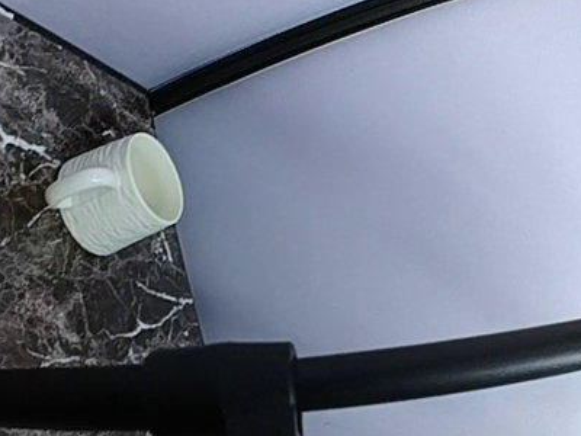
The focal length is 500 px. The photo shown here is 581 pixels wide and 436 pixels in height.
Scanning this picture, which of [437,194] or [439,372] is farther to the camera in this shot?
[437,194]

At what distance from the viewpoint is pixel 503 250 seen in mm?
587

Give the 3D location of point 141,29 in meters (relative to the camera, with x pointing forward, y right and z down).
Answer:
(0.574, -0.182, -0.237)

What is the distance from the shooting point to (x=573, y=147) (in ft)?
1.892

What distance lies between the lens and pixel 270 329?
0.658 metres

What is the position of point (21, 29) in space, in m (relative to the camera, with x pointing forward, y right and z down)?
(0.435, -0.271, -0.198)

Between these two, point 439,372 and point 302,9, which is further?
point 302,9

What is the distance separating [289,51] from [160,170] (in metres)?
0.306

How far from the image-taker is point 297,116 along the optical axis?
2.264 ft

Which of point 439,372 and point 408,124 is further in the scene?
point 408,124

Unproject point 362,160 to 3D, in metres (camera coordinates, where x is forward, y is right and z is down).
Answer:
(0.655, 0.095, -0.076)

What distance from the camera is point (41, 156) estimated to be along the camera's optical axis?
42.1 cm

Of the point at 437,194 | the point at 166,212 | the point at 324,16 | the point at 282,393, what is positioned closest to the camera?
the point at 282,393

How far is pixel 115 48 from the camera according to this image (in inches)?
23.32

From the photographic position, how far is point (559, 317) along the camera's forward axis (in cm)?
55.4

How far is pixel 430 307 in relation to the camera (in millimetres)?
604

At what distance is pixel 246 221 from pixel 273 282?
9.3 cm

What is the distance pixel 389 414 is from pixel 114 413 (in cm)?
56.7

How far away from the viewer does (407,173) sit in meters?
0.636

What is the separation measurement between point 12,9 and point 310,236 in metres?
0.460

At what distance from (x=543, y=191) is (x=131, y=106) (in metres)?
0.542

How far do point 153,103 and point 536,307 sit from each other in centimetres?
61.1

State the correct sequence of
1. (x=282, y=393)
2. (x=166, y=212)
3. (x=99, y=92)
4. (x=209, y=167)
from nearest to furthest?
1. (x=282, y=393)
2. (x=166, y=212)
3. (x=99, y=92)
4. (x=209, y=167)
